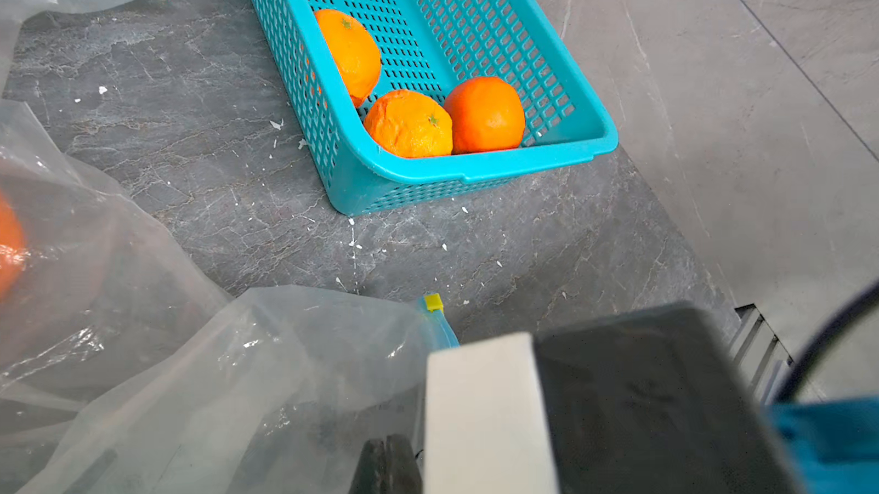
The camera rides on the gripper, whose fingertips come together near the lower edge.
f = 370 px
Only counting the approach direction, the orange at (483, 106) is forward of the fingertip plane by 26.5 cm.
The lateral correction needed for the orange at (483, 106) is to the right.
